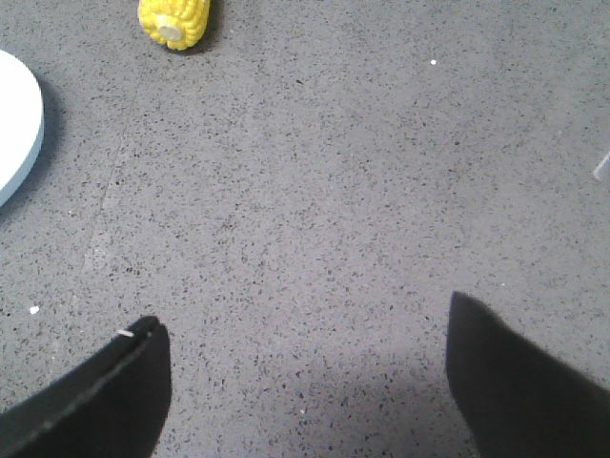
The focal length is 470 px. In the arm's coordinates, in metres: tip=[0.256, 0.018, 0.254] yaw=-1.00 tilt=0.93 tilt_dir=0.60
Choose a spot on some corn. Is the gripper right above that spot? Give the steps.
Corn: pixel (174, 23)
Spot straight below the gripper: (324, 435)
Offset right in the image ≈ -0.101 m
Offset up in the image ≈ 0.275 m
Image right, in the arm's axes = (cos(yaw), sin(yaw)) = (cos(-1.00), sin(-1.00)) = (0.540, -0.841)
Image up, in the arm's axes = (-sin(yaw), cos(yaw)) = (0.841, 0.540)
Move = offset right × image right + offset up × image up = -0.101 × (0.540, -0.841) + 0.275 × (0.841, 0.540) = (0.177, 0.233) m
Goal = tip + move = (0.256, 0.018) + (0.177, 0.233) = (0.433, 0.251) m
Length of the move = √(0.177² + 0.233²) = 0.293 m
Lined up (within 0.02 m)? 0.293 ≥ 0.02, so no
